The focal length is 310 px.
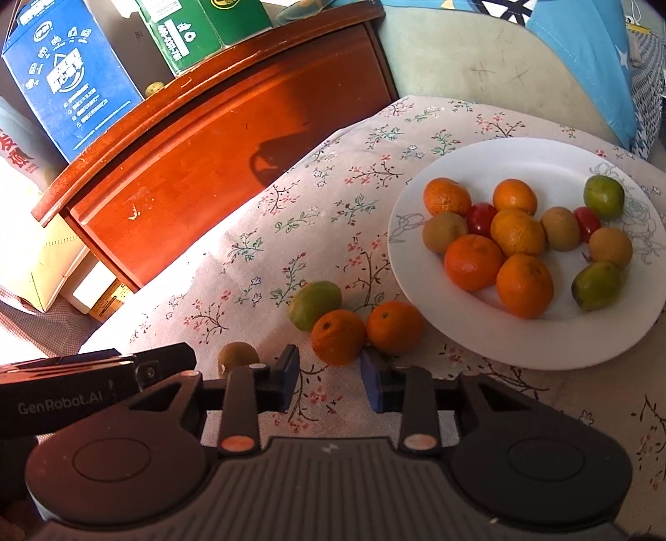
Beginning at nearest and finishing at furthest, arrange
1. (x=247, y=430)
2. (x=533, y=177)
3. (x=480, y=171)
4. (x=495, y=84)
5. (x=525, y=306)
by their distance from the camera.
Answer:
(x=247, y=430)
(x=525, y=306)
(x=533, y=177)
(x=480, y=171)
(x=495, y=84)

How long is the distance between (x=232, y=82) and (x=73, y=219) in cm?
23.7

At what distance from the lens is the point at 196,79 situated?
9.53 inches

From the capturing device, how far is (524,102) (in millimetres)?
238

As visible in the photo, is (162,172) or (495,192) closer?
(495,192)

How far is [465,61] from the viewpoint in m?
0.263

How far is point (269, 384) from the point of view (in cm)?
9.4

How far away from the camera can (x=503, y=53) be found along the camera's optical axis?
0.214 meters

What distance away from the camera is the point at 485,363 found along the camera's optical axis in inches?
5.48

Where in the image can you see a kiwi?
[237, 356]

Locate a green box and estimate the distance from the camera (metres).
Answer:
(200, 29), 0.211 metres

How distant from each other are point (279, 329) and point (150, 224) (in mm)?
220

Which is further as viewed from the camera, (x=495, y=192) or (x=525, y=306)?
(x=495, y=192)

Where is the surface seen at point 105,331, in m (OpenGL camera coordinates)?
(-0.269, -0.062, -0.301)

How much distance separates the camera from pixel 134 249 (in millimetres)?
312

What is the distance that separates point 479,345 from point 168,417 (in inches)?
5.20

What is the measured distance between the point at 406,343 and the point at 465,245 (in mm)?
61

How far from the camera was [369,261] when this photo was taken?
21.6 cm

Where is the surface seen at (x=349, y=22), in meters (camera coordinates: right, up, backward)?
(0.027, 0.314, -0.280)

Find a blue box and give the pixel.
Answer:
(67, 75)

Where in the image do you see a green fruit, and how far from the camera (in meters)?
[314,304], 0.185 meters

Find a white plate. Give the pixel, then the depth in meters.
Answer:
(465, 337), 0.140 meters
